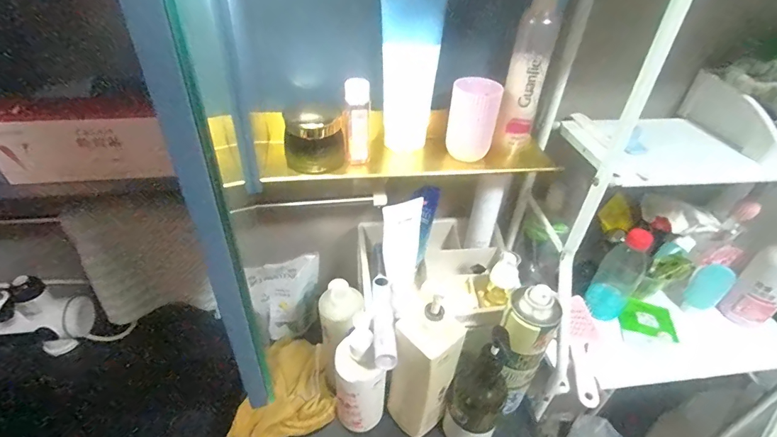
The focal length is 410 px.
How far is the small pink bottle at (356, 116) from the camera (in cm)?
49.6
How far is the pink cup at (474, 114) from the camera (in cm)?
53.4
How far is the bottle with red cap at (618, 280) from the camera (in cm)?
68.5
